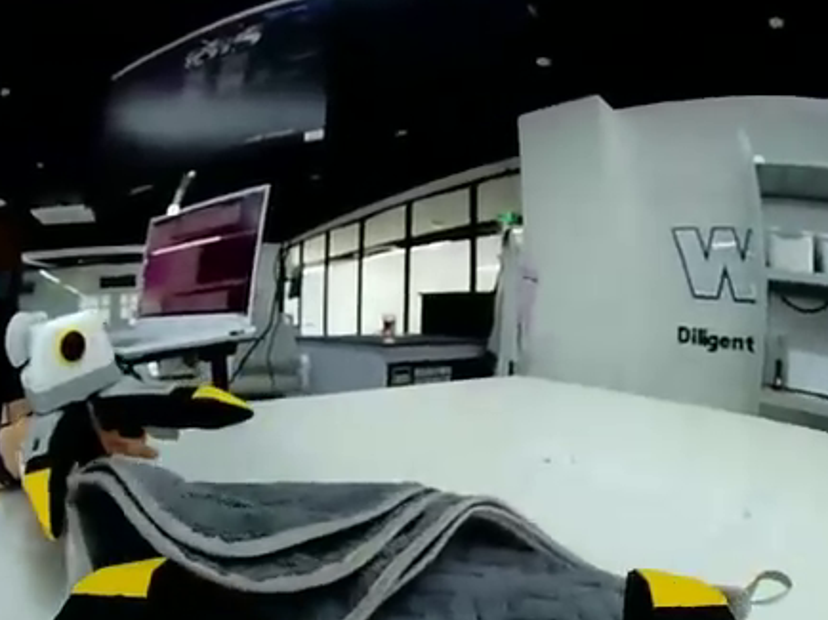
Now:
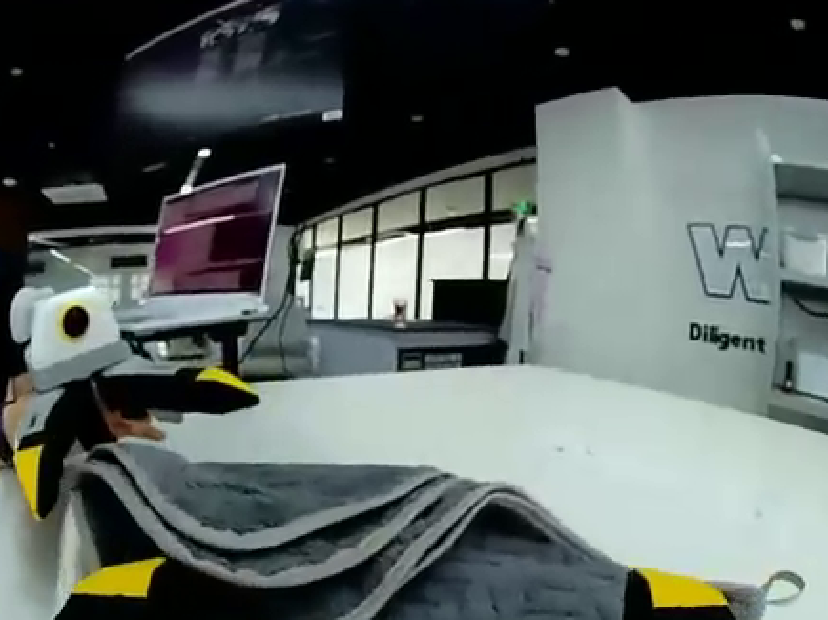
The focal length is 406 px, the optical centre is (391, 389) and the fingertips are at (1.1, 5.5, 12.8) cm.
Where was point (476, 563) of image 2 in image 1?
[459, 575]
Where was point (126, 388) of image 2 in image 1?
[122, 407]
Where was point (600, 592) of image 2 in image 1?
[583, 599]
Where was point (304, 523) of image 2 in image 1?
[291, 535]
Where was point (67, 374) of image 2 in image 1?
[65, 397]
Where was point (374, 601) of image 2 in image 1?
[359, 614]
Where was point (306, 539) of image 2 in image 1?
[293, 551]
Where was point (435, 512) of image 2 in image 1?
[418, 526]
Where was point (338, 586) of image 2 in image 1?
[325, 599]
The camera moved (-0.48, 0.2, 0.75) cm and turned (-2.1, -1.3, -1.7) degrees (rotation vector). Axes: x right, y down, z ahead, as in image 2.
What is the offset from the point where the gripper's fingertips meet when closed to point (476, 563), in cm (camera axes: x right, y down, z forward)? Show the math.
Match in image 1: (459, 575)
Lens distortion: too large to triangulate
Estimated depth ≈ 17.1 cm
Right of the camera ≈ 3.9 cm
Down from the camera ≈ 8.0 cm
Offset = (right, down, depth) − fingertips = (3.9, 8.0, 17.1) − (1.1, 5.5, 12.8) = (2.8, 2.5, 4.3) cm
Between the fingers? no
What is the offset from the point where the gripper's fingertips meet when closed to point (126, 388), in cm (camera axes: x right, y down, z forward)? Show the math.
Match in image 1: (122, 407)
Lens distortion: too large to triangulate
Estimated depth ≈ 25.5 cm
Right of the camera ≈ -19.7 cm
Down from the camera ≈ -0.1 cm
Offset = (right, down, depth) − fingertips = (-19.7, -0.1, 25.5) − (1.1, 5.5, 12.8) = (-20.8, -5.6, 12.7) cm
Between the fingers? no
